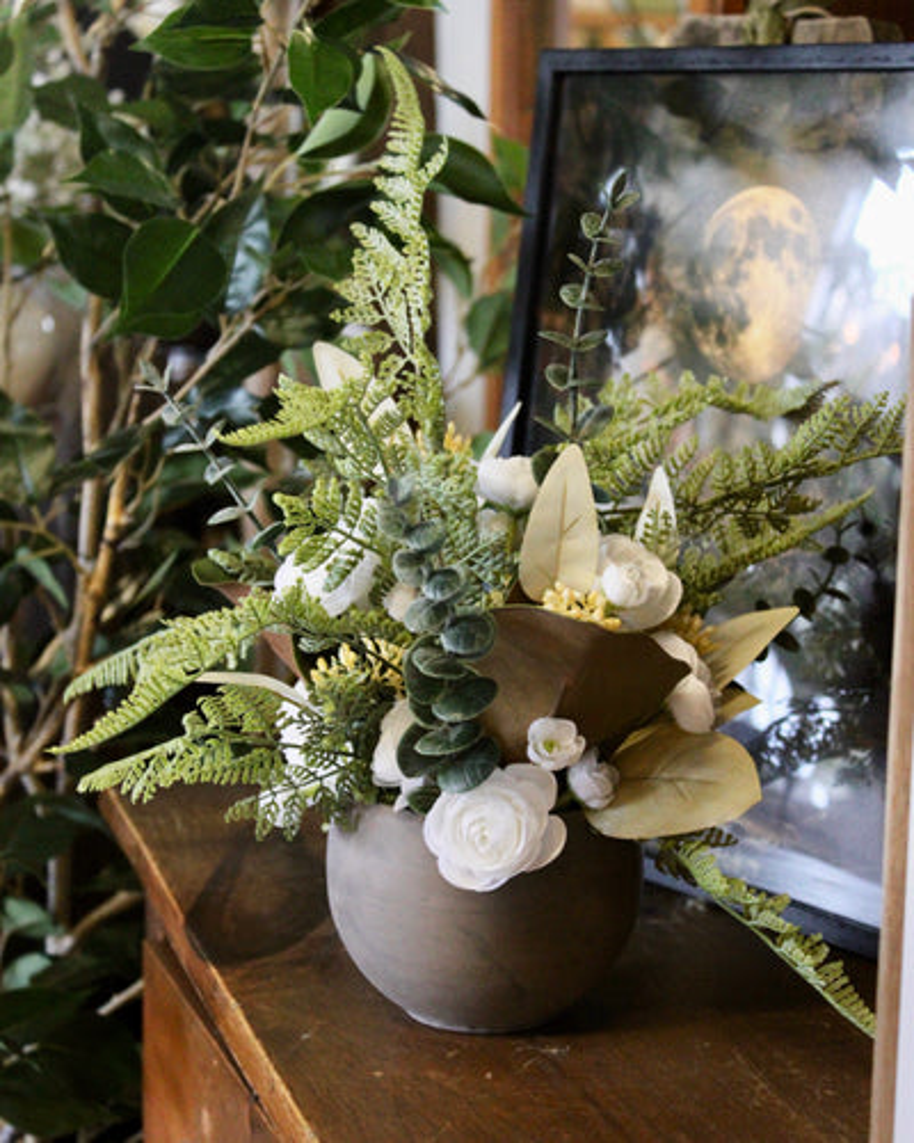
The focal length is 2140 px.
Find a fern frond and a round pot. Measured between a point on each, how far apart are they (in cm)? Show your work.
Fern frond: pixel (766, 924), depth ≈ 105.9 cm
Round pot: pixel (476, 929), depth ≈ 109.0 cm
Gap in the image plane ≈ 14.4 cm
Depth gap = 109.0 − 105.9 = 3.1 cm
Distance = √(gap in the image plane² + depth gap²) = √(14.4² + 3.1²) = 14.7 cm
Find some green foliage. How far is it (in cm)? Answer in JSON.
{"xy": [401, 264], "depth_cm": 110.0}
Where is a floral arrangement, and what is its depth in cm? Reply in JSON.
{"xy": [494, 597], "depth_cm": 110.3}
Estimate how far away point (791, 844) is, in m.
1.278
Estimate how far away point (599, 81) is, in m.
1.406
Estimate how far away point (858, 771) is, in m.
1.247
